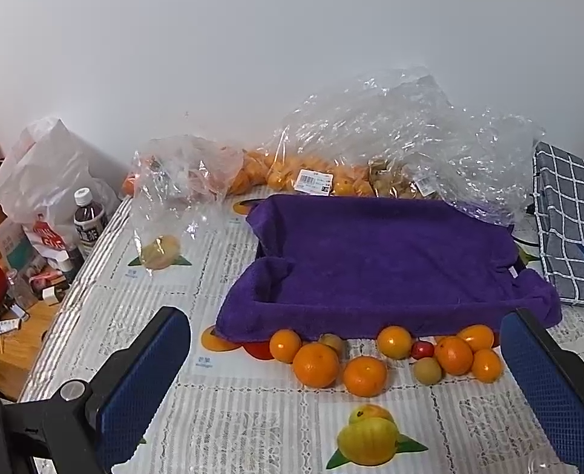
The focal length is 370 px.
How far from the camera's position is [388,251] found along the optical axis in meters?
0.479

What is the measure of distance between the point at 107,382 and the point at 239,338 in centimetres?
30.2

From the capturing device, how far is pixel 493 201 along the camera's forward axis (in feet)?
1.620

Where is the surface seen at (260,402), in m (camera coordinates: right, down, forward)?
(-0.033, 0.153, 0.321)

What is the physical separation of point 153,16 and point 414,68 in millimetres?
472

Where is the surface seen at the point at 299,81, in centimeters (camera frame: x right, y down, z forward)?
(0.7, -26.6, 60.0)

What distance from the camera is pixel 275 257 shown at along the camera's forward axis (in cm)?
43.9

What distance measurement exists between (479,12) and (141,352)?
680 mm

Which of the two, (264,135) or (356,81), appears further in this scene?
(264,135)

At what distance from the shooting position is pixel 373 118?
1.915ft

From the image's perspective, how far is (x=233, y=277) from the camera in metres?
0.452

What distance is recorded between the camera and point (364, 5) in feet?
1.678

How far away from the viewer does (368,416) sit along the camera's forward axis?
0.303m

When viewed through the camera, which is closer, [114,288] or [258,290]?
[258,290]

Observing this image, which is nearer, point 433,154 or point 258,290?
point 258,290

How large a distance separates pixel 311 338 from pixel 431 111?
0.408 m

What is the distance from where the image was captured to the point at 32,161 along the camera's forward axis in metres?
0.503
